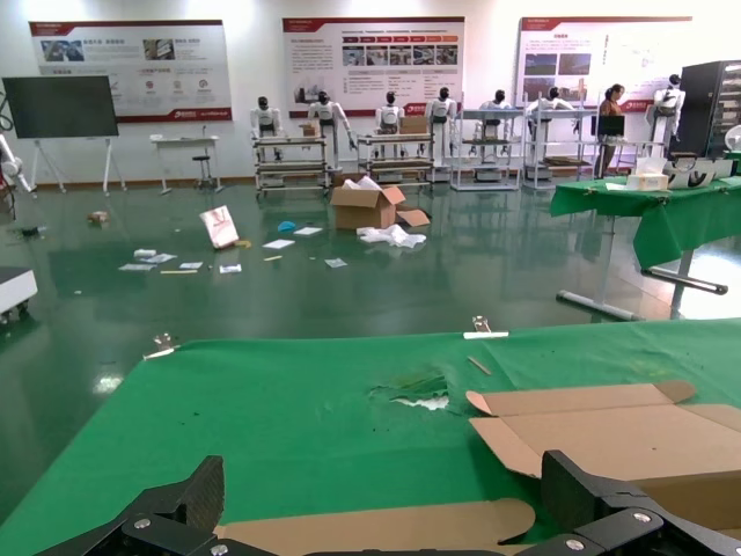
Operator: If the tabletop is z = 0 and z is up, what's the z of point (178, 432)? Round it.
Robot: About 0.00 meters.
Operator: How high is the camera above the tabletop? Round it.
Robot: About 0.34 meters.
